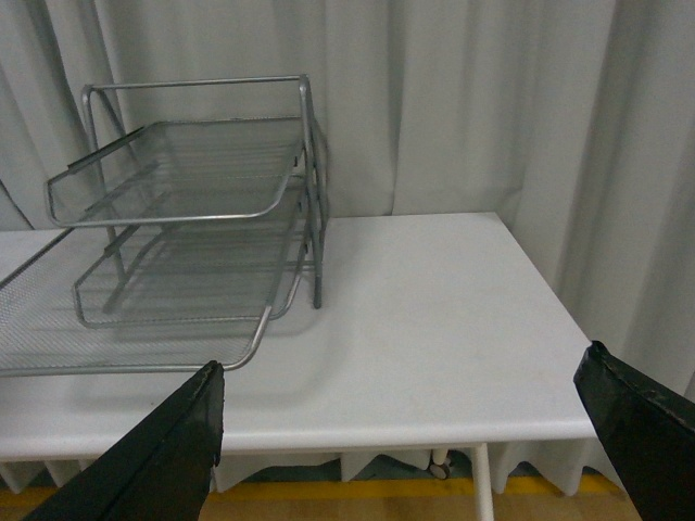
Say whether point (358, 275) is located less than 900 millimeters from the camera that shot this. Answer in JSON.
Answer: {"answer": true}
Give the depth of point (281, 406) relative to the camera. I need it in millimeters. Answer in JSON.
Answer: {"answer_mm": 430}
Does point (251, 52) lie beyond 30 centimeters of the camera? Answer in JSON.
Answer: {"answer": true}
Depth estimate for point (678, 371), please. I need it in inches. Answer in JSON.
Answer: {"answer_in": 31.6}
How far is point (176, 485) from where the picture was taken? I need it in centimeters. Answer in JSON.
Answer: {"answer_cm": 7.7}
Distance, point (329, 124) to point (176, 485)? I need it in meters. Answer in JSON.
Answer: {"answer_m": 0.669}
